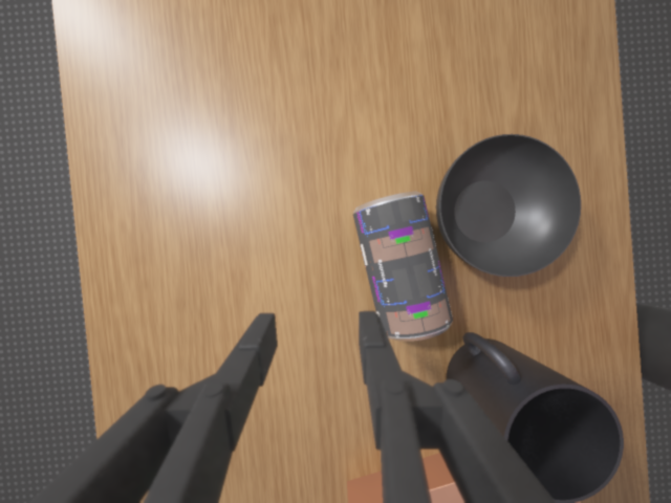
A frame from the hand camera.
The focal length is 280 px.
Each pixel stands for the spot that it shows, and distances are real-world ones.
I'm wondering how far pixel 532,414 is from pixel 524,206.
approximately 20.3 cm
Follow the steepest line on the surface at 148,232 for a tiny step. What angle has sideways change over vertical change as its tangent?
approximately 90°
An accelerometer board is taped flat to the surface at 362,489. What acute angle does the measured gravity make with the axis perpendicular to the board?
approximately 90°
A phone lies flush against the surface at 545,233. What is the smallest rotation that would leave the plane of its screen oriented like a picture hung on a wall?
approximately 38°
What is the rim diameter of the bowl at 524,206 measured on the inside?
approximately 12.5 cm
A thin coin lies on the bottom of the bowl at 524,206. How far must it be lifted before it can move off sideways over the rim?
approximately 4.1 cm
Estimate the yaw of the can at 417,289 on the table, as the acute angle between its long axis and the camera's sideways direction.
approximately 77°
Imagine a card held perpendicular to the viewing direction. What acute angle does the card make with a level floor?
approximately 1°
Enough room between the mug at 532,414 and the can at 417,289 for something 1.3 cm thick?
yes
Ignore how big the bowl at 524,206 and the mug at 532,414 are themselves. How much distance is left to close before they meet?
approximately 5.4 cm
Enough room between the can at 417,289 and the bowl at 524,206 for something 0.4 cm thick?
yes
